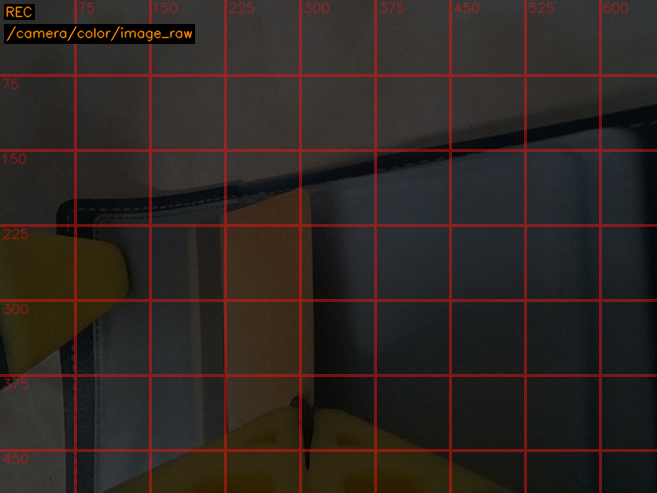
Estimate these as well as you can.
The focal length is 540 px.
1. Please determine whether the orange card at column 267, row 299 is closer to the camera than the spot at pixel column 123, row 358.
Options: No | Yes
Yes
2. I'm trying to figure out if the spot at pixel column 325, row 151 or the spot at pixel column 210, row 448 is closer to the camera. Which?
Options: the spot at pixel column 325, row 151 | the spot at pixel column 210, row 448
the spot at pixel column 210, row 448
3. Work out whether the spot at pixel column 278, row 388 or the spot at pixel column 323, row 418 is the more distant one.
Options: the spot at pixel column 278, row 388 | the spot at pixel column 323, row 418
the spot at pixel column 278, row 388
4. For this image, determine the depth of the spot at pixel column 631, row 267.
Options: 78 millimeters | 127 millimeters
78 millimeters
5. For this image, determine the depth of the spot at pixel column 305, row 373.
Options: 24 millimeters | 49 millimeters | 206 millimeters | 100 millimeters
100 millimeters
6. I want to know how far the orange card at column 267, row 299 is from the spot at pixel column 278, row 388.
18 millimeters
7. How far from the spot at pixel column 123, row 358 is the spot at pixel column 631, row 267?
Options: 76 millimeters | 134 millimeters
134 millimeters
